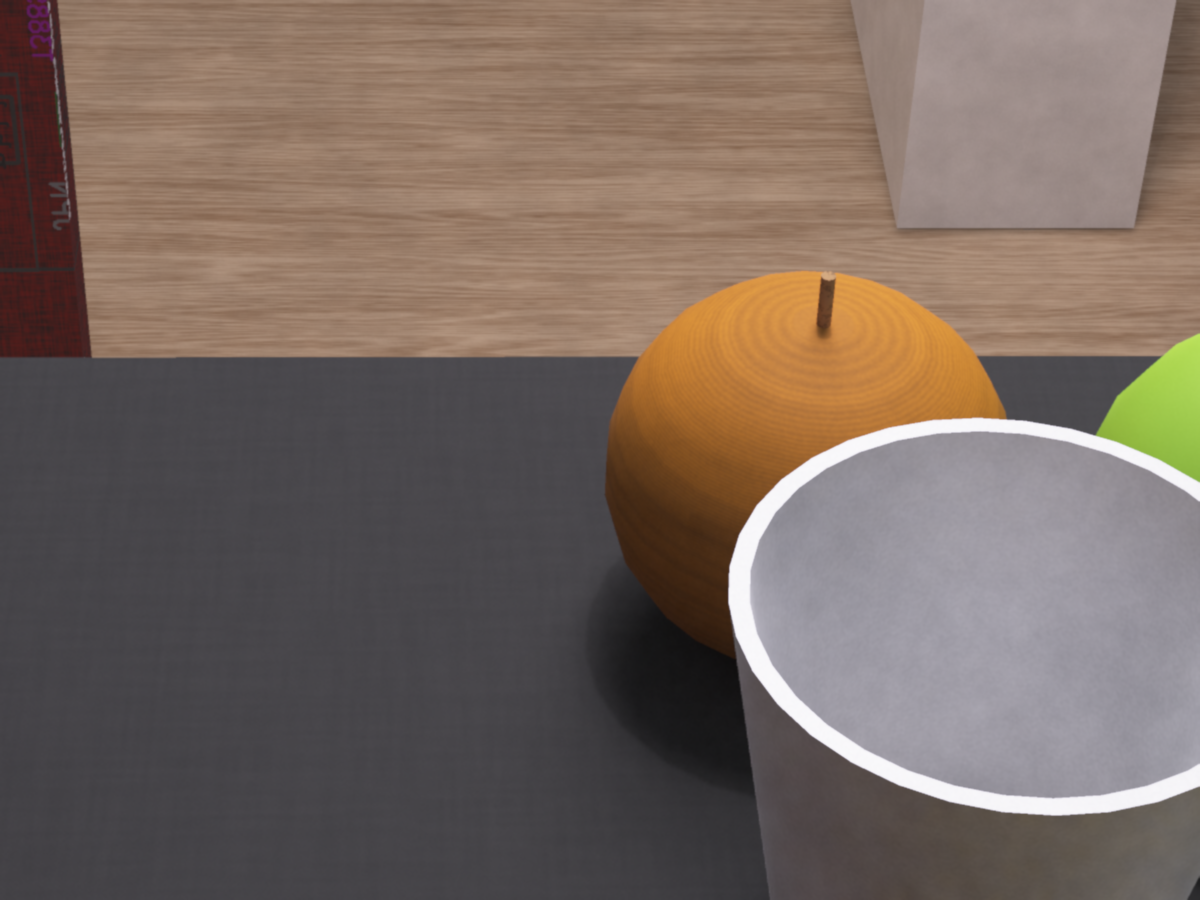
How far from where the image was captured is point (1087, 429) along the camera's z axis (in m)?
0.591

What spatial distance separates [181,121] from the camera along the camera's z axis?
205.1 cm

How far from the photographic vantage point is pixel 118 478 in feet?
1.869

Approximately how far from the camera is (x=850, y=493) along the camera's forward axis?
0.467 metres

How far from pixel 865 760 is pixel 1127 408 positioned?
0.116 meters

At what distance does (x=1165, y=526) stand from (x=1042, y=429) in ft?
0.080

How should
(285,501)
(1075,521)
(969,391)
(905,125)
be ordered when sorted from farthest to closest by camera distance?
(905,125) > (285,501) > (969,391) > (1075,521)

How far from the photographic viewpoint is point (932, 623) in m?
0.487

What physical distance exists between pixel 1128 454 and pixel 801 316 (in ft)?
0.222

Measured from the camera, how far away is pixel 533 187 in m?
2.007

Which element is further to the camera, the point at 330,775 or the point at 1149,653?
the point at 330,775

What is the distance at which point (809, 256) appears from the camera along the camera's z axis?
1.959 metres

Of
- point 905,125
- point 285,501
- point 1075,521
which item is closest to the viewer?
point 1075,521

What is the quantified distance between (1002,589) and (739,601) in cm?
6.4

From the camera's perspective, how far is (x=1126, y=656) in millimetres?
478

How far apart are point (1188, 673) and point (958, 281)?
1.490 metres

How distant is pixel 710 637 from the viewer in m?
0.516

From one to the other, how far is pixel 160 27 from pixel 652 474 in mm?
1694

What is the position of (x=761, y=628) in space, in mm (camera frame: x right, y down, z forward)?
(24, 27, 453)

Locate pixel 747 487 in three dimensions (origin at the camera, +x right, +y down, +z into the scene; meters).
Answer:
(0.024, 0.006, 0.494)

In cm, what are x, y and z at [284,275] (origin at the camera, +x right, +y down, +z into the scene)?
(-20.2, -11.2, 192.4)

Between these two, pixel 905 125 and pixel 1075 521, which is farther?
pixel 905 125
